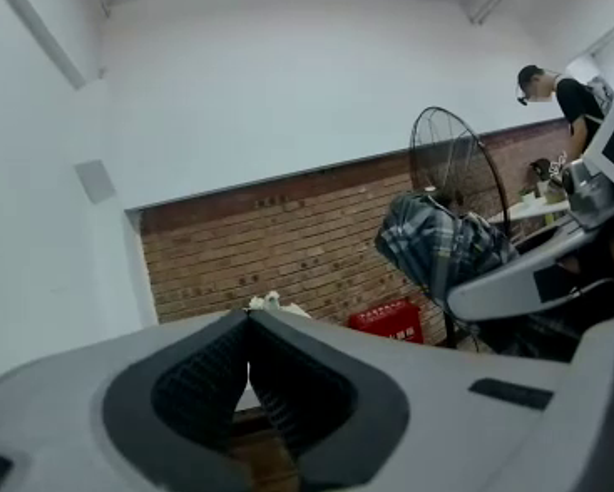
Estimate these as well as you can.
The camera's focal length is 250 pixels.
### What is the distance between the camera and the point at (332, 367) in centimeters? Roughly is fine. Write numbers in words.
seven centimetres

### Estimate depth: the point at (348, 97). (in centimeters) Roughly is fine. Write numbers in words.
one hundred fifty-two centimetres

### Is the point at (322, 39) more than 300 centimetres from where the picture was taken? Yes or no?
no

